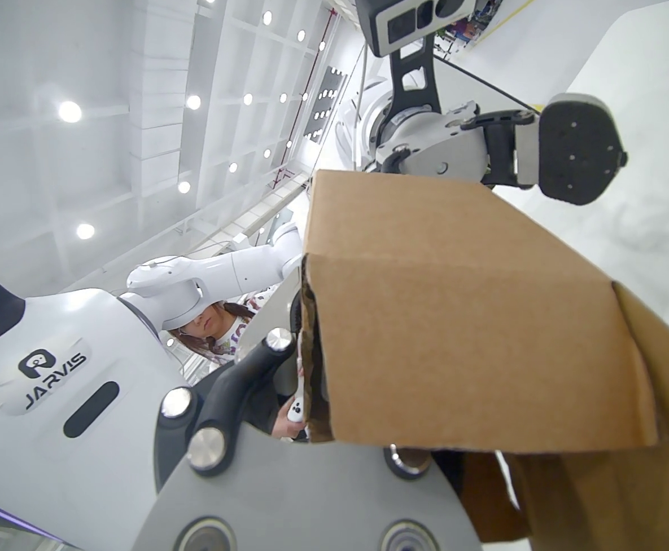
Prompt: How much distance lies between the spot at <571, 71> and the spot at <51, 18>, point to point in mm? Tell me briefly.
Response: Best guess: 4207 millimeters.

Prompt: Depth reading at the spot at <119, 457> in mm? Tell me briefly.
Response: Estimated at 304 millimeters.

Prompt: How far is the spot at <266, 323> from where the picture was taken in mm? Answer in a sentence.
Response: I'd say 95 millimeters.

